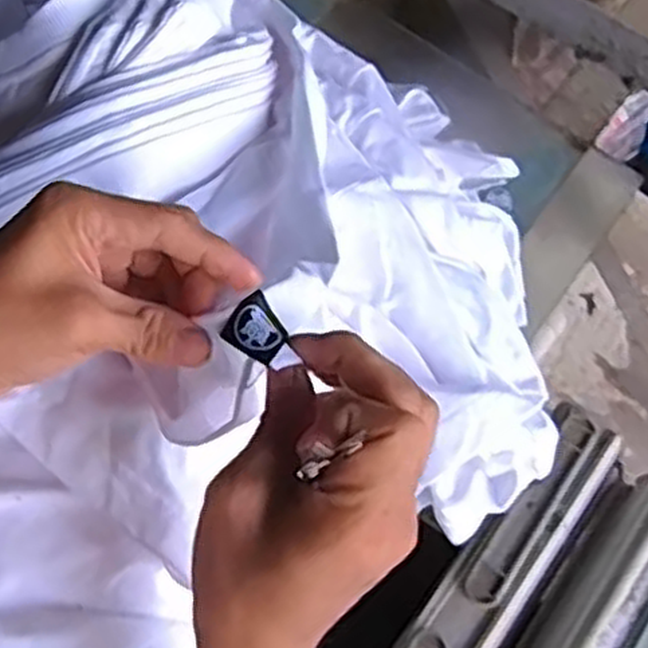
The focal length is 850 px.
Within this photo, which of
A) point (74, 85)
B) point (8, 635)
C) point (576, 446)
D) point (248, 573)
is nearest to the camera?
point (248, 573)

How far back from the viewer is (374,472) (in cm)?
29.7

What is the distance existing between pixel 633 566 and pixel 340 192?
25.56 inches

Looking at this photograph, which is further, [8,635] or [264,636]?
[8,635]

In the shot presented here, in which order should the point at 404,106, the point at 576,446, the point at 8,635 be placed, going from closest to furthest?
the point at 8,635, the point at 404,106, the point at 576,446

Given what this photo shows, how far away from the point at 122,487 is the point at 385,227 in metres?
0.248

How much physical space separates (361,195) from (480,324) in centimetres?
11.0

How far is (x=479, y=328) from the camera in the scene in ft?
1.823

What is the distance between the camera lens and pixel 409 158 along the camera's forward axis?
585mm

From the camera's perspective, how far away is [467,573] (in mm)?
1002

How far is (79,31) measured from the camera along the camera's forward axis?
472 millimetres

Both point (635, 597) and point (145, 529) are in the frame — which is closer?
point (145, 529)

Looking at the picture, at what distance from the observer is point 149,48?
1.501 ft

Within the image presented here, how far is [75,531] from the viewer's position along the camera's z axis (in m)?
0.396

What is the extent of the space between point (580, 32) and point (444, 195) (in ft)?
0.828

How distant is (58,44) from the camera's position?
47.4 centimetres

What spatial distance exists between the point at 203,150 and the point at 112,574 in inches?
8.80

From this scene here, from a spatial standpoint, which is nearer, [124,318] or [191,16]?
[124,318]

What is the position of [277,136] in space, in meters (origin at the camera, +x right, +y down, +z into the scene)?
(-0.027, -0.110, 0.491)

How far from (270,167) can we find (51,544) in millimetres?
227

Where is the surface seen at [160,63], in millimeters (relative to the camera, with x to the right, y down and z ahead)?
(-91, -147, 459)

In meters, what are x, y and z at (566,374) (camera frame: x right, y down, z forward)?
(0.329, 0.065, 1.254)

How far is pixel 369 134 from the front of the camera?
60.0 centimetres
